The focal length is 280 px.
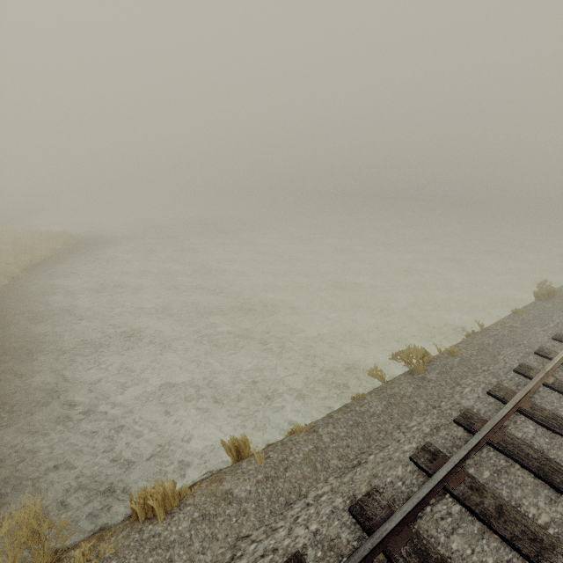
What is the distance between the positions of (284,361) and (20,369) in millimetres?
7161

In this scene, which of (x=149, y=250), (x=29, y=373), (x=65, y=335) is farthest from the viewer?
(x=149, y=250)

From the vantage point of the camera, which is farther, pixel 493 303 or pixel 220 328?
pixel 493 303

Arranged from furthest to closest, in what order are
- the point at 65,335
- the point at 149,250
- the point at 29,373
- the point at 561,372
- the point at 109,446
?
the point at 149,250 → the point at 65,335 → the point at 29,373 → the point at 561,372 → the point at 109,446

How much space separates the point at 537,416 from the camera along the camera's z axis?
5.46 m

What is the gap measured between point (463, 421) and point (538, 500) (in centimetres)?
136

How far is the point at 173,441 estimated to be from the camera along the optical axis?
5816mm

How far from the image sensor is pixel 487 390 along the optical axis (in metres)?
6.19

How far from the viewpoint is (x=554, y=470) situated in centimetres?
444

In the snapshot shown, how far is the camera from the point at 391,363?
840 cm

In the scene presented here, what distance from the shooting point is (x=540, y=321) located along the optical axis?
381 inches

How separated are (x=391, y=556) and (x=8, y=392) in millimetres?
8559

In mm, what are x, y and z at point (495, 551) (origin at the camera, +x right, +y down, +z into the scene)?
(2662, 3350, 3498)

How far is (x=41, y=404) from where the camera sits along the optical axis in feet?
21.2

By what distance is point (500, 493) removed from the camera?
163 inches

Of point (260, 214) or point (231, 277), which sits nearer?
point (231, 277)

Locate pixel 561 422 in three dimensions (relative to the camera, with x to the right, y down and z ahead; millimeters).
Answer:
(5307, 2674, 5332)

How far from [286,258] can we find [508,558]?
672 inches

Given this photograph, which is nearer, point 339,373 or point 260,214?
point 339,373

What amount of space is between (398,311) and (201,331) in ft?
27.9

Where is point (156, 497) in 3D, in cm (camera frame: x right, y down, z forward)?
(-178, 306, 399)
